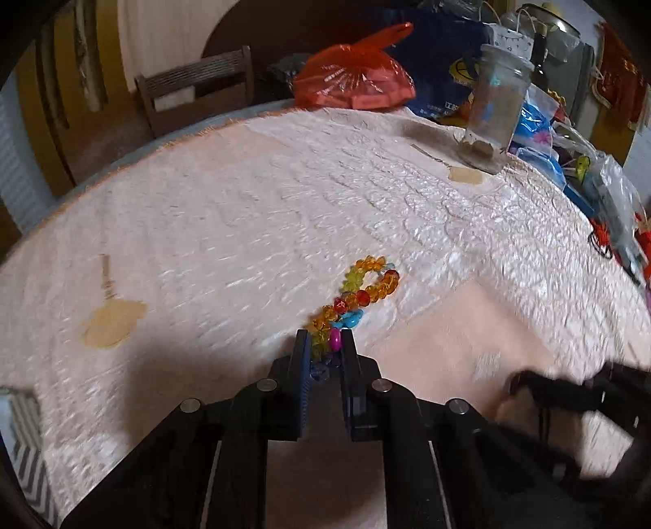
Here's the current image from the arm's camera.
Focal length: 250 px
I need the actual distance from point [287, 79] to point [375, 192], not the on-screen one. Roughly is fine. 56cm
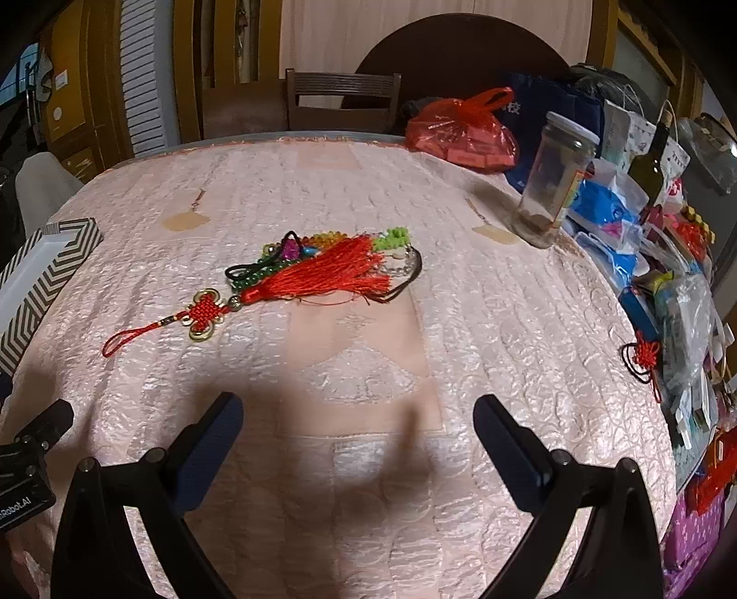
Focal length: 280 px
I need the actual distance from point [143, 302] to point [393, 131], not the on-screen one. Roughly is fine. 96cm
